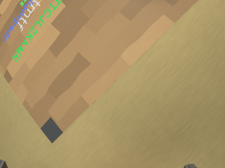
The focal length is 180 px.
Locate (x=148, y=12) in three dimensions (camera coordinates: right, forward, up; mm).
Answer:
(31, 150, 62)

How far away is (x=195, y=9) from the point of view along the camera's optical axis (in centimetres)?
13.8

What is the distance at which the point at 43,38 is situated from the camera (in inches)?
7.11

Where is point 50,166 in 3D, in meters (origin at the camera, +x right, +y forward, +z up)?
(-0.071, 0.187, -0.093)

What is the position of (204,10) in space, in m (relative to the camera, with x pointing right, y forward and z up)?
(0.078, 0.136, 0.063)

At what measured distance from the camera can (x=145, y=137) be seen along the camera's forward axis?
155mm

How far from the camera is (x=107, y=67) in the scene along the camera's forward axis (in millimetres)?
162

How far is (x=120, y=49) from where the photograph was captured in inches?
6.23

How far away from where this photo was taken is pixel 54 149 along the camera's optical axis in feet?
0.601

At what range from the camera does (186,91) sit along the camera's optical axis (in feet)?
0.472

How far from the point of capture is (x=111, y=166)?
0.542 feet

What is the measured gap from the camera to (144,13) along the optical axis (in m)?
0.150
